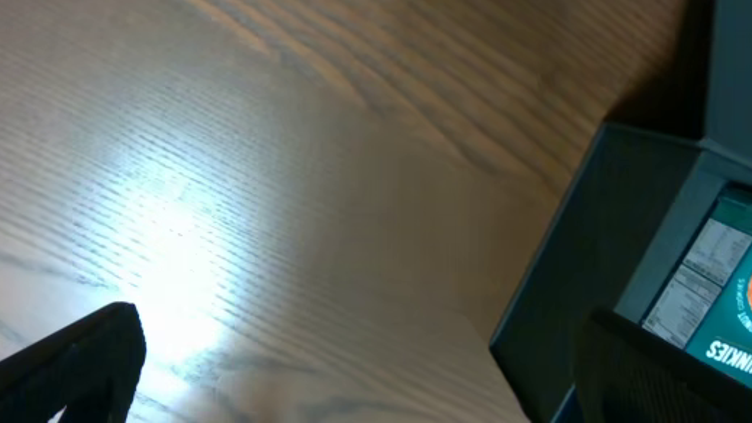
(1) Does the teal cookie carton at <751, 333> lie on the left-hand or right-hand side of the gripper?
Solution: Right
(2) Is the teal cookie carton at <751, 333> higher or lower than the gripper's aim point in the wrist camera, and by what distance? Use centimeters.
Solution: Down by 16.0 cm
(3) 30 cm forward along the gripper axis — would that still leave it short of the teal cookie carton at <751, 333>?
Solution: No
